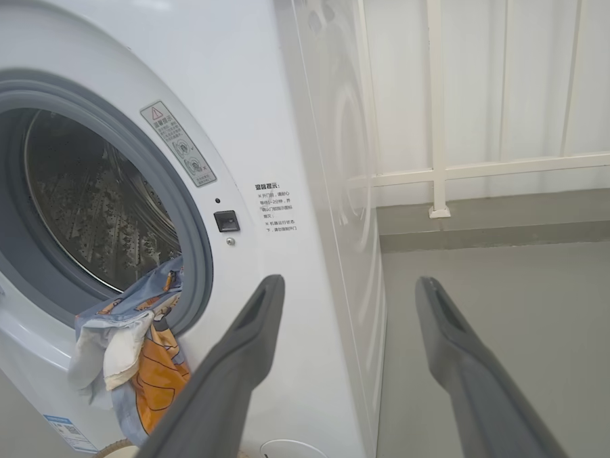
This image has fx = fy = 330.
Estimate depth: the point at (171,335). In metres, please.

The depth of the point at (171,335) is 0.409 metres.

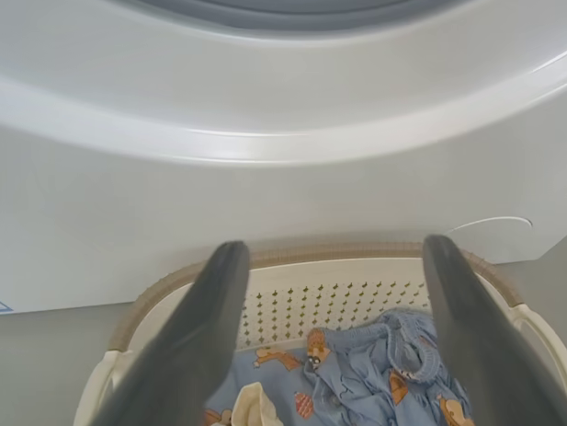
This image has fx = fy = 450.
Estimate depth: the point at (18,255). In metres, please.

The depth of the point at (18,255) is 0.323 metres.

